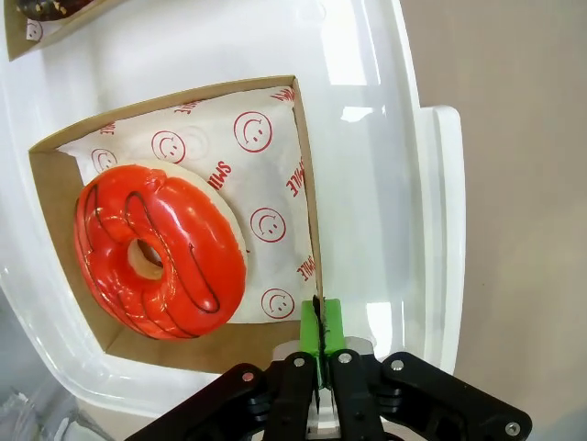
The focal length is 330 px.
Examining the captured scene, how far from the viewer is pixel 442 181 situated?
124mm

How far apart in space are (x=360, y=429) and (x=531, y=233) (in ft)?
0.506

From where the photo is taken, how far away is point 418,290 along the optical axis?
16.0 cm

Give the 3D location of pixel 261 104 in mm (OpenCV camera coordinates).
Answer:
(-13, -52, 136)

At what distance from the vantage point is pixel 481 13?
0.118 metres

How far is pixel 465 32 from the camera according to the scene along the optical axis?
0.123 m

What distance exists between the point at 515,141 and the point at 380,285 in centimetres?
10.4

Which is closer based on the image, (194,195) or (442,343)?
(194,195)

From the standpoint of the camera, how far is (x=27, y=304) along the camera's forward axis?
0.192m

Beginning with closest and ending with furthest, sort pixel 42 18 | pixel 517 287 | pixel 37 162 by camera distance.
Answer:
pixel 42 18, pixel 37 162, pixel 517 287

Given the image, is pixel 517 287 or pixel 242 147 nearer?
pixel 242 147

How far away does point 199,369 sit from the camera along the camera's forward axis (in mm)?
161

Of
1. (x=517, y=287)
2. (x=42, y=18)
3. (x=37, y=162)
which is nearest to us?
(x=42, y=18)

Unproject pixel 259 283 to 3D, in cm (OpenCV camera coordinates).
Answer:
(-1.8, 3.0, 17.1)

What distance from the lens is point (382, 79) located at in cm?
13.1

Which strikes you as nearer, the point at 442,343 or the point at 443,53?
the point at 443,53

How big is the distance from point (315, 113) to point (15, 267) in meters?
0.235

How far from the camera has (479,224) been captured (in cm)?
15.7

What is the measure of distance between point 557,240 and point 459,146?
4.28 inches

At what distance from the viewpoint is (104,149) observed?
0.499ft

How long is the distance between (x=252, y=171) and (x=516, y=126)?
0.442 feet

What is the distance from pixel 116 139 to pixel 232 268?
0.295 feet

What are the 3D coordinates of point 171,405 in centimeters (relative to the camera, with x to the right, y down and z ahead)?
(-8.6, 12.8, 20.2)
